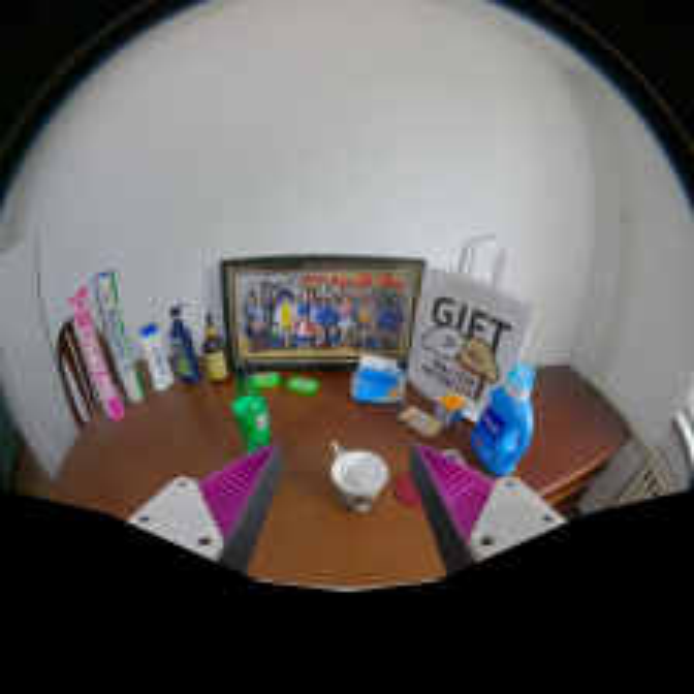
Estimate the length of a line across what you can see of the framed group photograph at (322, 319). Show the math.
Physical size ≈ 33.1 cm
Opposite edges: (321, 258), (323, 366)
Size in the image = sqrt((323 - 321)^2 + (366 - 258)^2) = 108 px
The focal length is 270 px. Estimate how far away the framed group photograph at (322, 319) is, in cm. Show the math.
Depth = focal length * physical size / size in the image = 270 * 33.1 / 108 = 82.8 cm
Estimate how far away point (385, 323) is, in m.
0.844
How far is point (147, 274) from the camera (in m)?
0.727
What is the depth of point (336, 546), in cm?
36.2
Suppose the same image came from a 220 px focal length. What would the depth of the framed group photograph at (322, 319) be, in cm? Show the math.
Depth = focal length * physical size / size in the image = 220 * 33.1 / 108 = 67.4 cm
